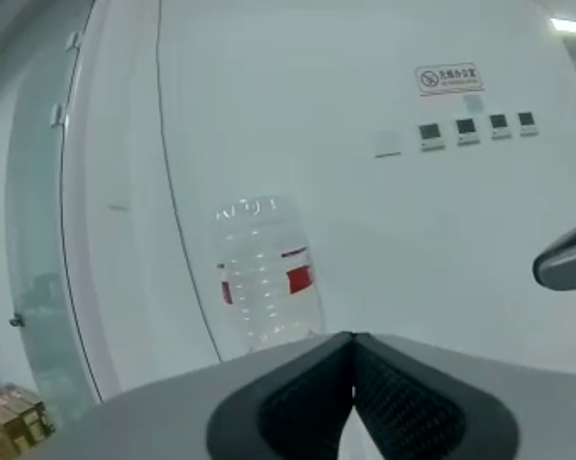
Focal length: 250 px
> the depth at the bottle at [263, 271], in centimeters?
~61.5 centimeters
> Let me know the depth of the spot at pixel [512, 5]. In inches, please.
~23.7 inches
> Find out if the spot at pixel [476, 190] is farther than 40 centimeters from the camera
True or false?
true
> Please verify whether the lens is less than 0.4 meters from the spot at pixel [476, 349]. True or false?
false
